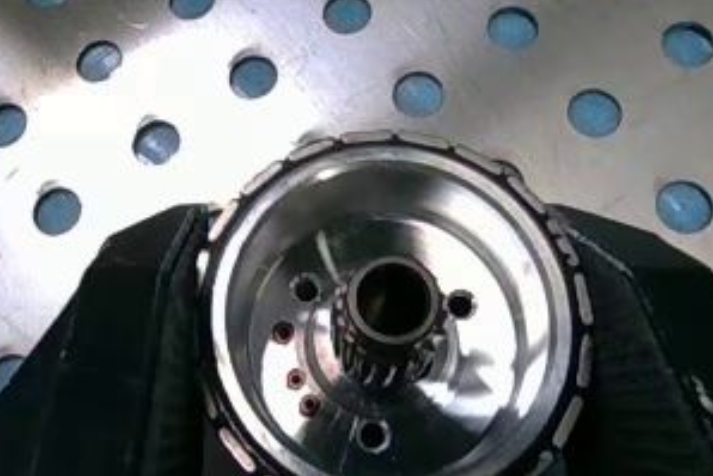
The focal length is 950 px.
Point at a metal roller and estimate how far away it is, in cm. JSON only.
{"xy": [388, 336], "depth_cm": 8.9}
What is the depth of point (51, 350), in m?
0.076
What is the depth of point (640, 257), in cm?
8.2
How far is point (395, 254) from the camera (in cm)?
9.0
